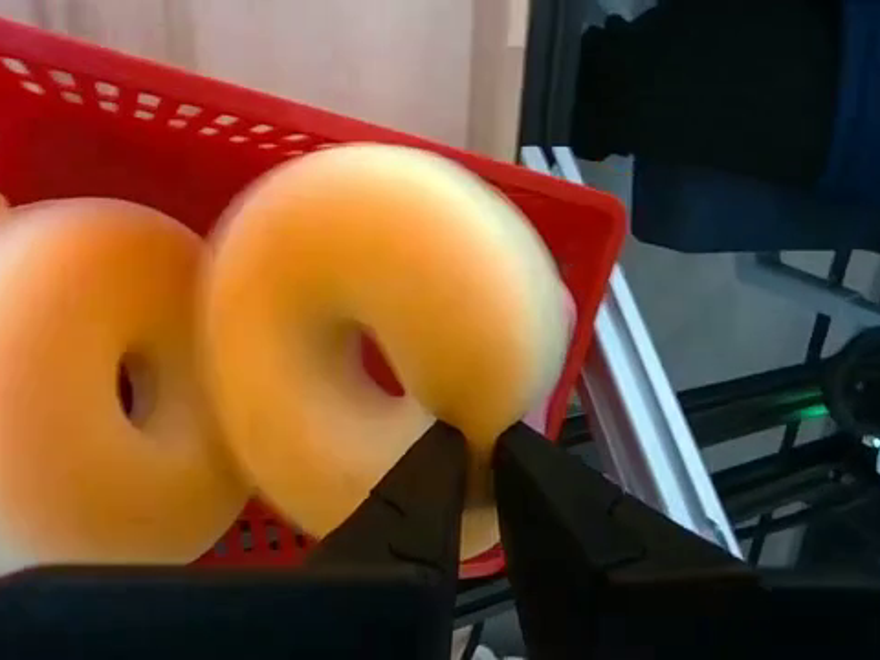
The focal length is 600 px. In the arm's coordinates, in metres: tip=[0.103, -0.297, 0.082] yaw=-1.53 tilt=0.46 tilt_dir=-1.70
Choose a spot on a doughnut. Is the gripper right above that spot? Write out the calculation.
Doughnut: pixel (385, 340)
Going straight down, the gripper lands at: (407, 367)
Offset right in the picture ≈ -0.014 m
Offset up in the picture ≈ 0.020 m
Picture right, in the arm's axes = (cos(yaw), sin(yaw)) = (cos(-1.53), sin(-1.53)) = (0.041, -0.999)
Picture up, in the arm's axes = (-sin(yaw), cos(yaw)) = (0.999, 0.041)
Move = offset right * picture right + offset up * picture up = -0.014 * (0.041, -0.999) + 0.020 * (0.999, 0.041) = (0.019, 0.015) m
New position = tip + move = (0.103, -0.297) + (0.019, 0.015) = (0.122, -0.282) m
Length of the move = sqrt(0.019^2 + 0.015^2) = 0.024 m
Lined up (within 0.02 m)? 0.024 >= 0.02, so no
